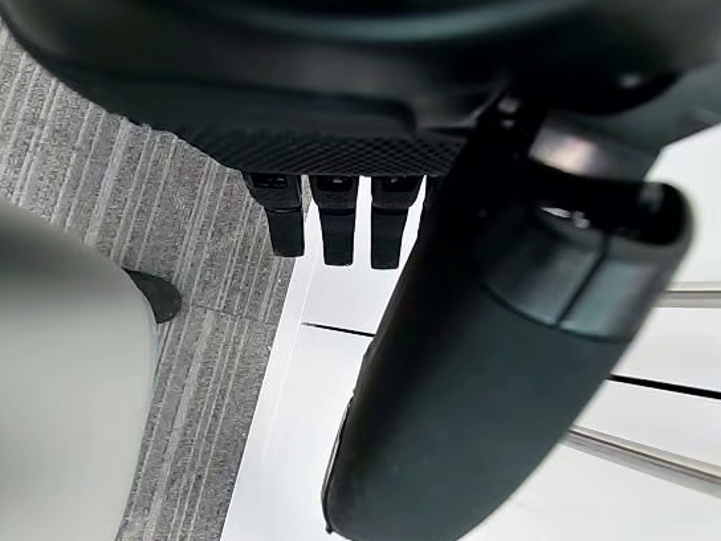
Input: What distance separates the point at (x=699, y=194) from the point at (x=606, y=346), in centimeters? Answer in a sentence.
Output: Between the point at (x=699, y=194) and the point at (x=606, y=346), the distance is 18.6 centimeters.
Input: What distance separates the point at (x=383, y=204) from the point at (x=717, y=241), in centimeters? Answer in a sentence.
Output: Between the point at (x=383, y=204) and the point at (x=717, y=241), the distance is 15.1 centimeters.
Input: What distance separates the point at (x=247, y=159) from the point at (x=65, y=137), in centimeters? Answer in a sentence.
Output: Between the point at (x=247, y=159) and the point at (x=65, y=137), the distance is 60.3 centimeters.
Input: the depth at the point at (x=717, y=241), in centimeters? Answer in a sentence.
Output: The depth of the point at (x=717, y=241) is 17.1 centimeters.
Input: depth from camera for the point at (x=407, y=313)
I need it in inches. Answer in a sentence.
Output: Measured from the camera, the point at (x=407, y=313) is 2.3 inches away.
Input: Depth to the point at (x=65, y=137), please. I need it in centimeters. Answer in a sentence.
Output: Relative to the camera, the point at (x=65, y=137) sits at a depth of 53.8 centimeters.
